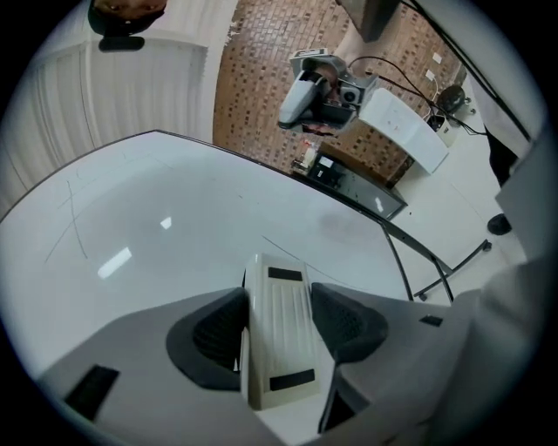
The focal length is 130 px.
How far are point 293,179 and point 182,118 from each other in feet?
7.189

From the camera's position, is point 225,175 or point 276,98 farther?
point 276,98

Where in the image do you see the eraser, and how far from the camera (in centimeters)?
[279,335], 6.8 centimeters

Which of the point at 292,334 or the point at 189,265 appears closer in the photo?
the point at 292,334

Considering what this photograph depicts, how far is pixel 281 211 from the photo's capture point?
0.232 meters

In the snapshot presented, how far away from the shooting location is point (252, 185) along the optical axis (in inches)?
10.31

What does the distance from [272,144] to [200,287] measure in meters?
1.725

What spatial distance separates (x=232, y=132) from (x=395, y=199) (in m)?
2.094

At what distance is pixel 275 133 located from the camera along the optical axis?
4.612ft

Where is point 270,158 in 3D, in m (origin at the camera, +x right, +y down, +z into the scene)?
(-0.098, -0.815, 1.645)

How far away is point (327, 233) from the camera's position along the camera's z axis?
0.750 feet

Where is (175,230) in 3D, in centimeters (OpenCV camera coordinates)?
(-13.0, 1.4, 14.3)

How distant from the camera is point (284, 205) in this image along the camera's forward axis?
9.76 inches

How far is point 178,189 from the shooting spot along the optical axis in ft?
0.628

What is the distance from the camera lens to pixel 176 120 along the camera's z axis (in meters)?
1.279

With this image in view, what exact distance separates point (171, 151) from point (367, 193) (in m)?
1.469

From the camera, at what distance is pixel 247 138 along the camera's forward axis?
1531mm

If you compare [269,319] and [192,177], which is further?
[192,177]
